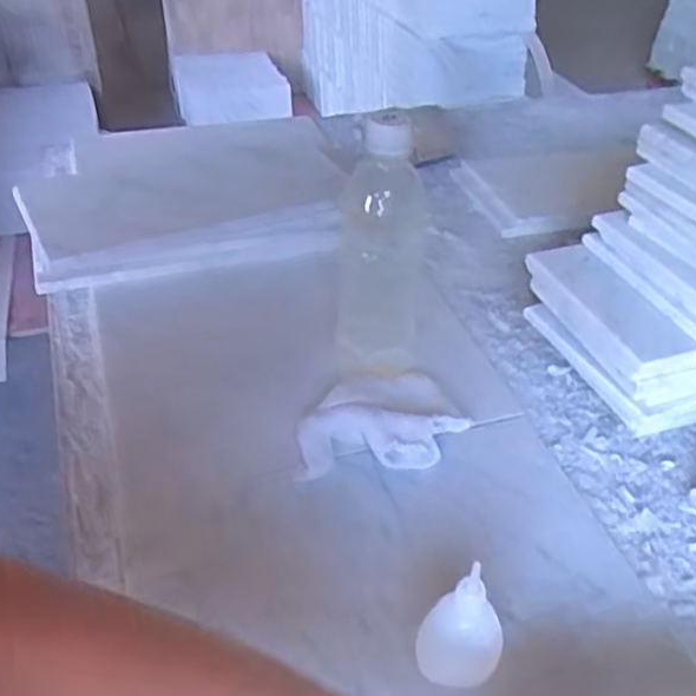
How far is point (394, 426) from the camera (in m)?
0.523
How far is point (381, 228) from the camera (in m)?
0.534
